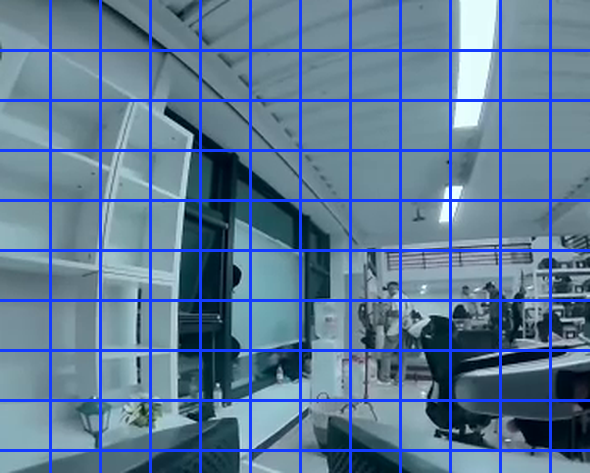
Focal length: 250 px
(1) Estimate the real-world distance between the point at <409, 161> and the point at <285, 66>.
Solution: 5.9 feet.
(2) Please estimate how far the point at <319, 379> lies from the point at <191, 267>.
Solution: 5.9 feet.
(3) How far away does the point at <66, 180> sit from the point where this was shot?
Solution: 2.3 feet.
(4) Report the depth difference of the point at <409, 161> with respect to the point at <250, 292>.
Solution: 1.8 feet.
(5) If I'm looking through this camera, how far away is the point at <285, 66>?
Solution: 6.0 feet.
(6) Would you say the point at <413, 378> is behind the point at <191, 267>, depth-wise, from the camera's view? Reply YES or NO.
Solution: YES.
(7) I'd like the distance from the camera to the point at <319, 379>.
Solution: 8.0 feet.
